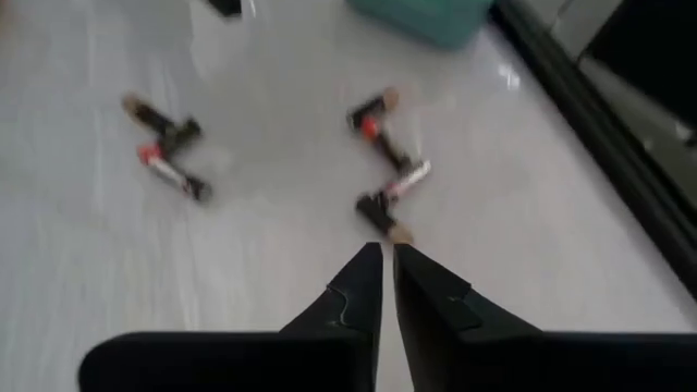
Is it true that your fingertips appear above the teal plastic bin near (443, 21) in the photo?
no
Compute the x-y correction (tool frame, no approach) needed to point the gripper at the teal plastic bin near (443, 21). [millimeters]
70 right / 93 up
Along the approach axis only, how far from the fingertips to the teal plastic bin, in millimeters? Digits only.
248
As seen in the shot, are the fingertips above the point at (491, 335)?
yes
